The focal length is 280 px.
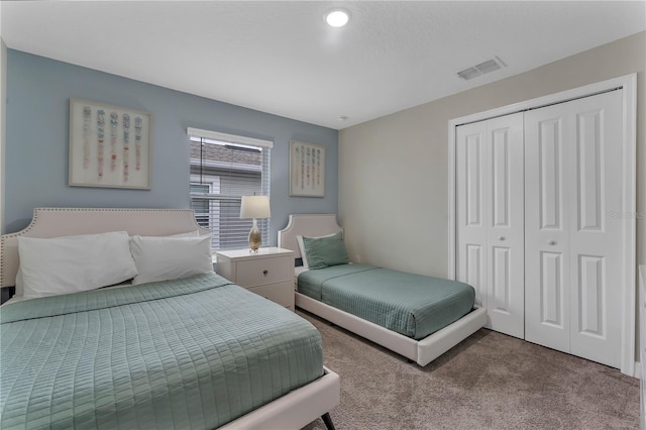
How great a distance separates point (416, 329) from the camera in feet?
6.59

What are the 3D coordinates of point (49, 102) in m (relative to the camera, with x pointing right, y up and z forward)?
(-2.15, 0.89, 2.21)

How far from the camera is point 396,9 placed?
5.49 feet

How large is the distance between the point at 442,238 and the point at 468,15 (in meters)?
1.98

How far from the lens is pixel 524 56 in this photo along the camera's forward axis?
216cm

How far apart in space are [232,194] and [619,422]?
3.44 meters

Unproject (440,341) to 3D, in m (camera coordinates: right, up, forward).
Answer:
(0.87, -0.94, 2.08)

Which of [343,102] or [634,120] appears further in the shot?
[343,102]

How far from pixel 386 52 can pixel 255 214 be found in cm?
187

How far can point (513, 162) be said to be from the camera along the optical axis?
8.17 feet

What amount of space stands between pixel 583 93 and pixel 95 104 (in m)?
3.89

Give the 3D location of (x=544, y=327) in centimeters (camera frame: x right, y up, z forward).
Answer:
(183, -93, 232)

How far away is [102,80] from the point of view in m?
2.42

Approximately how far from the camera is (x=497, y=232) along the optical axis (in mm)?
2607

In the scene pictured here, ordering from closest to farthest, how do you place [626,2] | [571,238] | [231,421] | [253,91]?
[231,421], [626,2], [571,238], [253,91]

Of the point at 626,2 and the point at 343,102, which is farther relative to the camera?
the point at 343,102

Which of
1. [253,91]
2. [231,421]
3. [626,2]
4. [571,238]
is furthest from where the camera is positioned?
[253,91]

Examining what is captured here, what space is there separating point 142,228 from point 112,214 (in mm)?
250

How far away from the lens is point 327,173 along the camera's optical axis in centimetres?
408

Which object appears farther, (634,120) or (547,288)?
(547,288)

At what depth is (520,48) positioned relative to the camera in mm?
2070

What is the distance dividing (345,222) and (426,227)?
1278 millimetres

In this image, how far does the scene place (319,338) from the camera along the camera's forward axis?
1444mm
